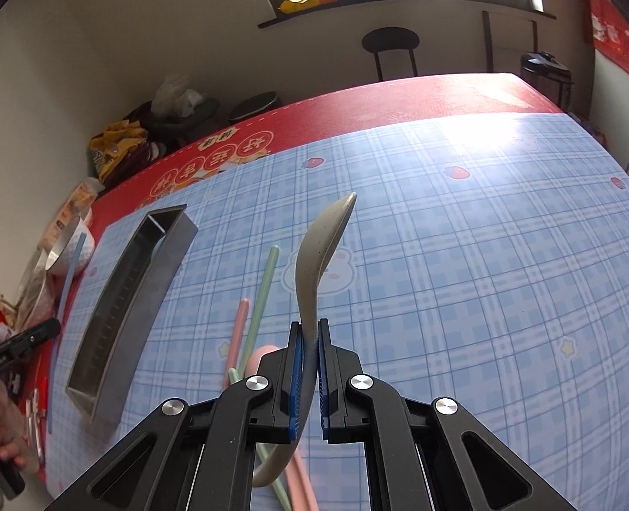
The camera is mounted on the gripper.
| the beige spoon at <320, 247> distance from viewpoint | 4.5 inches |
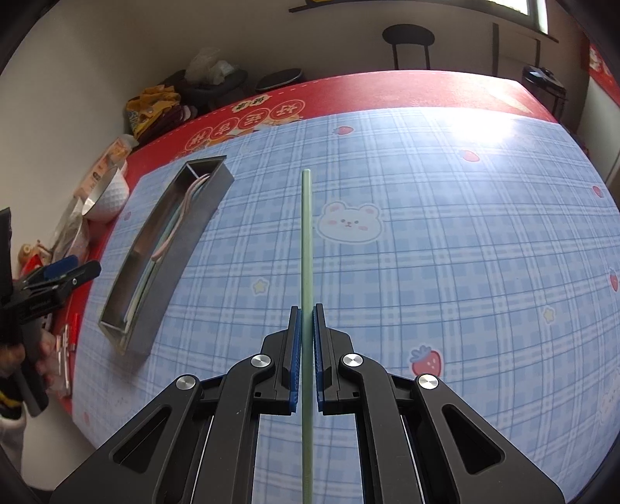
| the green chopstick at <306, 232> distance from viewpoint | 5.6 inches |
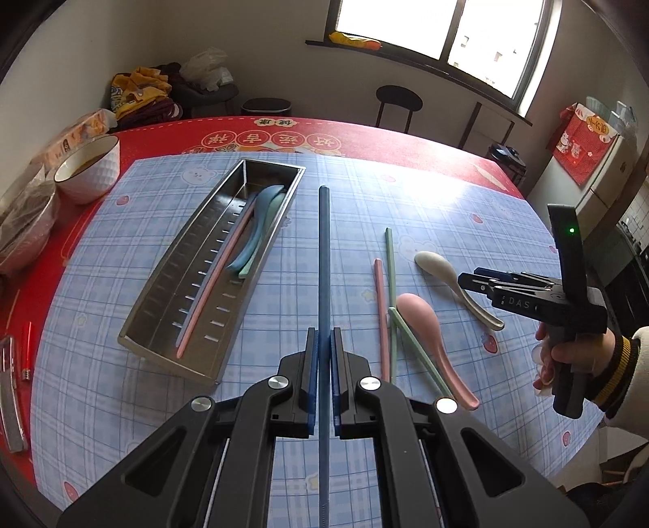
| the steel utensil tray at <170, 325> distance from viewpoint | 8.1 inches |
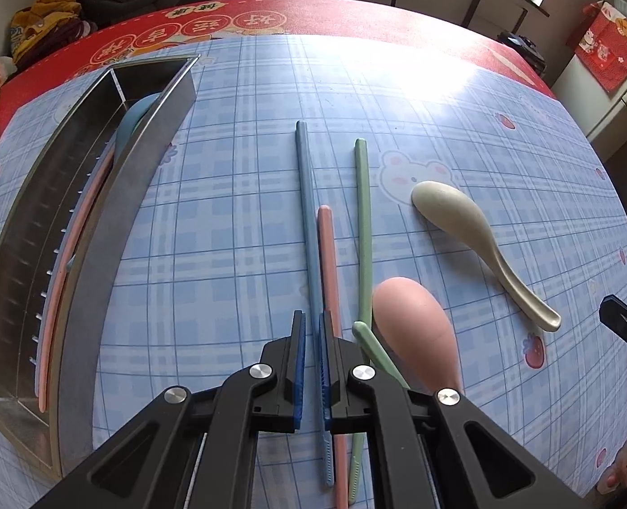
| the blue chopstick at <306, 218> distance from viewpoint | 6.1 inches |
